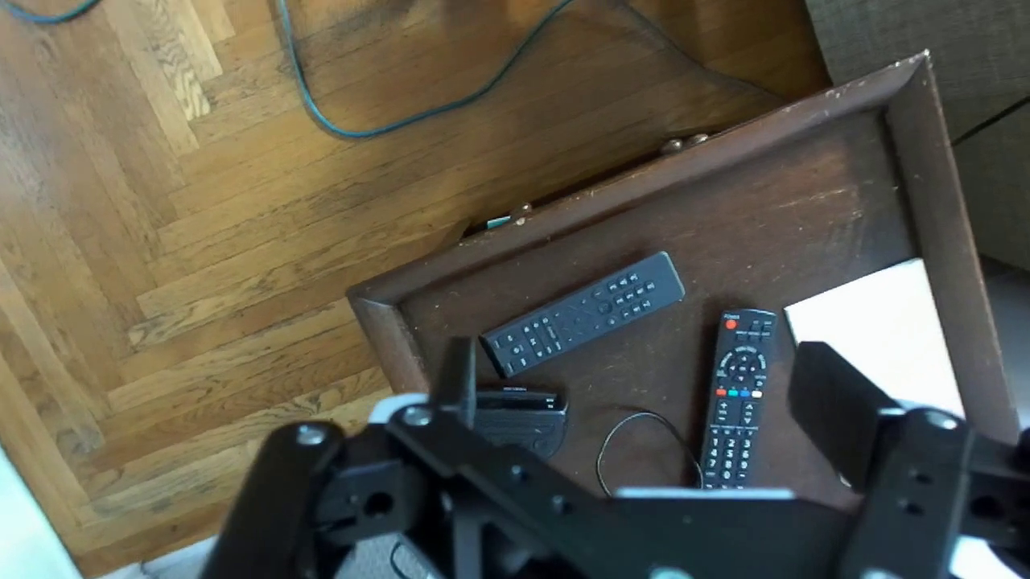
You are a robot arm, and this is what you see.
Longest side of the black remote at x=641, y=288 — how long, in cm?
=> 17.6 cm
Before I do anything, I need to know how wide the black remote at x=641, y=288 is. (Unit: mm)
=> 45 mm
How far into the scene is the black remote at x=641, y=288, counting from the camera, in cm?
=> 50.1 cm
